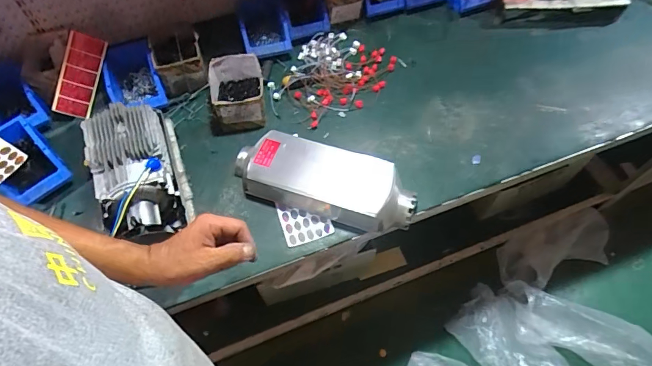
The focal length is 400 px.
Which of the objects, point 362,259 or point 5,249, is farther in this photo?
point 362,259

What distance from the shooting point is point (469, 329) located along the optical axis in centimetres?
127.1

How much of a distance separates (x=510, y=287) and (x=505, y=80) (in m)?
0.759

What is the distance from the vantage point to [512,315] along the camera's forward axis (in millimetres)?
1350

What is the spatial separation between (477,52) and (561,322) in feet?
3.011

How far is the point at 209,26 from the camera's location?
3.610 ft

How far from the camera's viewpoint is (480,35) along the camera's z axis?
1.081 meters

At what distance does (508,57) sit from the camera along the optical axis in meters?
1.040

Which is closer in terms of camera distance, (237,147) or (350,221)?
(350,221)

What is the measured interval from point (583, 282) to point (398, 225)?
3.517 feet

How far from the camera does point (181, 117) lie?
97.0 centimetres

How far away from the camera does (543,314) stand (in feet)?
4.370

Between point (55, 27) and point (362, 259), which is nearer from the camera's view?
point (55, 27)

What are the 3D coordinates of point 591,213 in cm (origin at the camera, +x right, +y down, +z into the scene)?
(95.7, 10.9, 145.6)

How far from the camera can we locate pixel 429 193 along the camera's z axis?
844 mm

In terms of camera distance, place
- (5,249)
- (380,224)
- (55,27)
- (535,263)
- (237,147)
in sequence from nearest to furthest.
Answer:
(5,249)
(380,224)
(237,147)
(55,27)
(535,263)

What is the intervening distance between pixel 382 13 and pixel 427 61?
19.5 centimetres

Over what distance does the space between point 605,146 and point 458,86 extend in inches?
14.17

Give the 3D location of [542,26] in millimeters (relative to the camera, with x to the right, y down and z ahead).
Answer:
(588, -426, 1099)

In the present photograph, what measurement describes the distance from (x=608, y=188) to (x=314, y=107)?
3.906 feet

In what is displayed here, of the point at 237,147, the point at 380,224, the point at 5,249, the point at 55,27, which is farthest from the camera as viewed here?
the point at 55,27

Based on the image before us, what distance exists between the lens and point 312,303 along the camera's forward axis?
1439 millimetres

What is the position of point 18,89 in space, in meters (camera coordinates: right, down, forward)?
(-0.736, -0.223, 0.968)
